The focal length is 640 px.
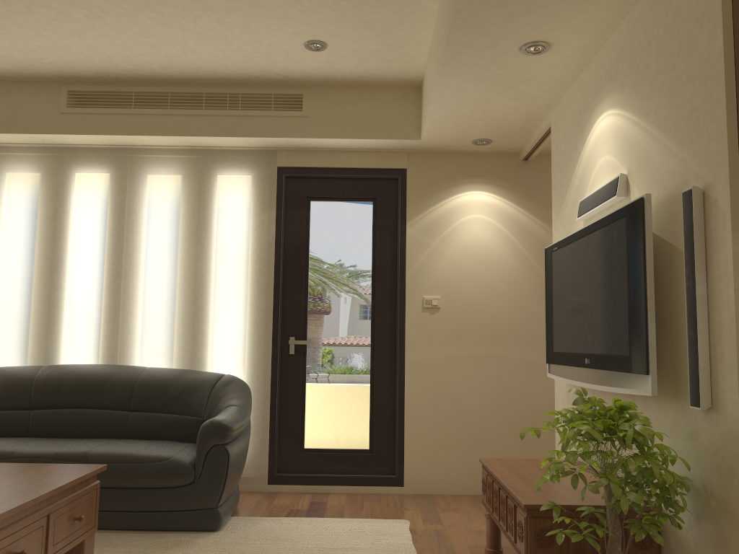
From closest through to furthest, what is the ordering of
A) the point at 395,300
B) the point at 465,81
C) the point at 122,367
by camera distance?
the point at 465,81
the point at 122,367
the point at 395,300

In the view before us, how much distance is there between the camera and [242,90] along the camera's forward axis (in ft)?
15.5

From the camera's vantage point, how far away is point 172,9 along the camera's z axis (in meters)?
3.68

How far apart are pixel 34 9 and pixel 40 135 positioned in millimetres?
1239

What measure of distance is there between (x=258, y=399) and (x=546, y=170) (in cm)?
283

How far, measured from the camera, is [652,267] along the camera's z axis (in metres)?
2.40

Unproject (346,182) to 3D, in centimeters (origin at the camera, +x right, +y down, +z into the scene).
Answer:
(-18, -74, 500)

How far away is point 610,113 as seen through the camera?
308cm

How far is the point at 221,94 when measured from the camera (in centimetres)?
478

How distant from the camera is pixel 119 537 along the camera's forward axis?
142 inches

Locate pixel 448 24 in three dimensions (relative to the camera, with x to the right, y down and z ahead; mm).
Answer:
(383, -1225, 3099)

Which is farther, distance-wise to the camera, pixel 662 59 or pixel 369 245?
pixel 369 245

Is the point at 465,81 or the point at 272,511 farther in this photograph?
the point at 272,511

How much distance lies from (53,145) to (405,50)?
283 centimetres

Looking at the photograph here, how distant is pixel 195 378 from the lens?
449 centimetres

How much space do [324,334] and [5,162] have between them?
9.25 feet

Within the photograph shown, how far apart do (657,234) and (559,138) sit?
1505 mm

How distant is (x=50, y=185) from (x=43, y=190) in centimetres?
6

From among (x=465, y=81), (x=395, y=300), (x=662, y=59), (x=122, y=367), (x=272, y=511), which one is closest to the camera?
(x=662, y=59)

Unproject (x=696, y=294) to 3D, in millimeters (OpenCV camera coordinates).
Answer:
(1110, 60, 2171)

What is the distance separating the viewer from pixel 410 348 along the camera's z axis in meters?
4.85

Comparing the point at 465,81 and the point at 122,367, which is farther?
the point at 122,367

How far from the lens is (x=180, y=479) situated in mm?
3715
